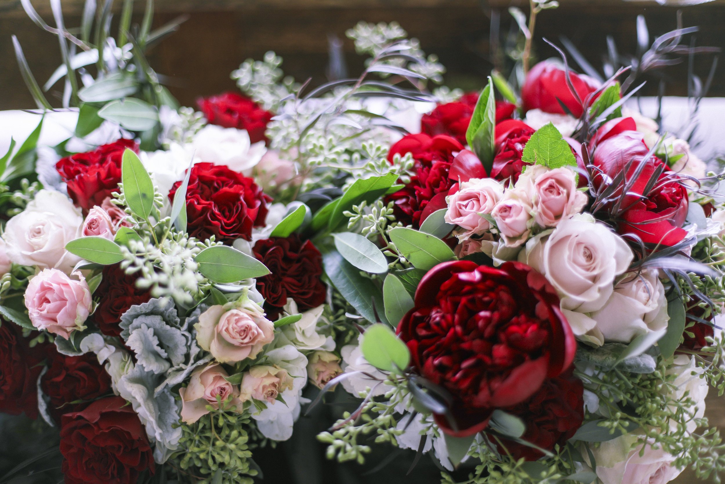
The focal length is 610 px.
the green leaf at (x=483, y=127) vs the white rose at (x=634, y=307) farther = the green leaf
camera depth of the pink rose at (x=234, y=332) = 13.7 inches
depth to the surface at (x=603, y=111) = 16.3 inches
